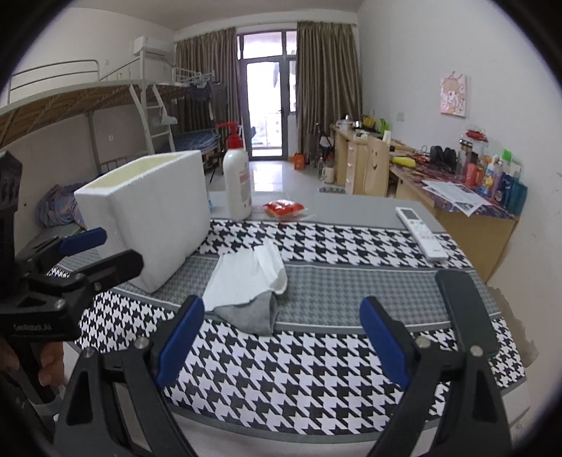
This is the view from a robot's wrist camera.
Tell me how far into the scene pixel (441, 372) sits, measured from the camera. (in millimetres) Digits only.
52
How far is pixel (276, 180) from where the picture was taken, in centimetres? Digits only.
290.2
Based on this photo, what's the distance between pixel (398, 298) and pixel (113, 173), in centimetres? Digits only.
50.7
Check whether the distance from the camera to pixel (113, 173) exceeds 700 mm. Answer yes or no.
No
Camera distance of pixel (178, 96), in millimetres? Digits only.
2650
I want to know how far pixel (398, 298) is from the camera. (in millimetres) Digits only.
255
